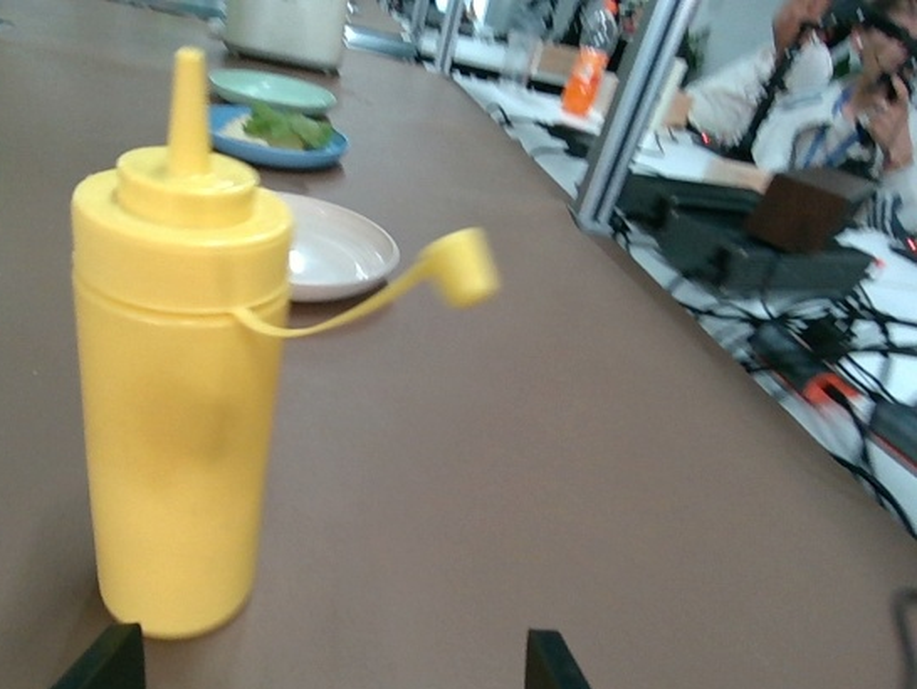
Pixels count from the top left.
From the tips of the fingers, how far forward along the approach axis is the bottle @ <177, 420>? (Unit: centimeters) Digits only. 3.3
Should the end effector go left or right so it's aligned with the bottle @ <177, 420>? left
